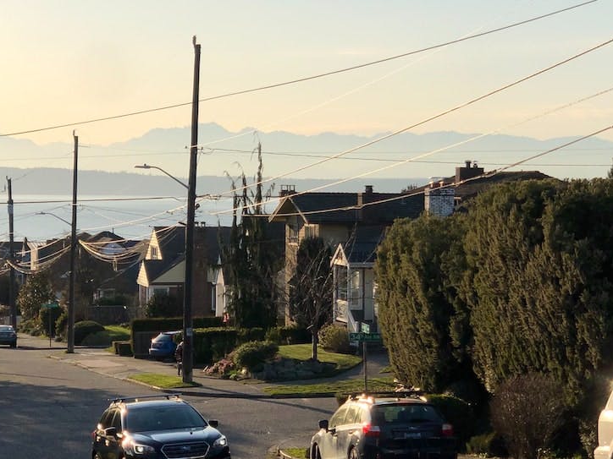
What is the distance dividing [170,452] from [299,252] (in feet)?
120

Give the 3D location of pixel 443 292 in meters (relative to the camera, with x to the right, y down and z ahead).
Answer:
(3.12, 1.45, 25.01)

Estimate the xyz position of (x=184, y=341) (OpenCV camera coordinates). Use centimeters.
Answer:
(-478, 437, 4257)

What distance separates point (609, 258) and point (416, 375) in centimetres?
839

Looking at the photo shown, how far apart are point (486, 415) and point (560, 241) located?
21.6 ft

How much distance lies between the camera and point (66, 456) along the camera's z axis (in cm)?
2406

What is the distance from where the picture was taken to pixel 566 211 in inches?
747

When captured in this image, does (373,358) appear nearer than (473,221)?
No

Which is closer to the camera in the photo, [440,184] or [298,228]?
[440,184]

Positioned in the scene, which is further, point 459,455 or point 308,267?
point 308,267

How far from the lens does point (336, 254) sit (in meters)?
53.8

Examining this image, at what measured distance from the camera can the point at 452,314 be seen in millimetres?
24777

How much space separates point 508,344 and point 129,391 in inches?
904

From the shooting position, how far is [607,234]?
1873 cm

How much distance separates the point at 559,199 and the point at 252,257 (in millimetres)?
37985

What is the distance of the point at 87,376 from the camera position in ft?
161

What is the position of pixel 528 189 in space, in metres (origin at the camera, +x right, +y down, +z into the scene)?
(4.06, -0.73, 20.06)

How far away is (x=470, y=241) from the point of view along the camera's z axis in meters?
22.8

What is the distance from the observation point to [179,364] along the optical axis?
4898cm

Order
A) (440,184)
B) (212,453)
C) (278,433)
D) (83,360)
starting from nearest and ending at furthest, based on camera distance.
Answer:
(212,453)
(278,433)
(440,184)
(83,360)

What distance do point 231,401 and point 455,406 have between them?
14.6 meters

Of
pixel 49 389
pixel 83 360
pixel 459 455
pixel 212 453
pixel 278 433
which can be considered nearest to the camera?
pixel 212 453

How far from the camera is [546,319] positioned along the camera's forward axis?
19364mm
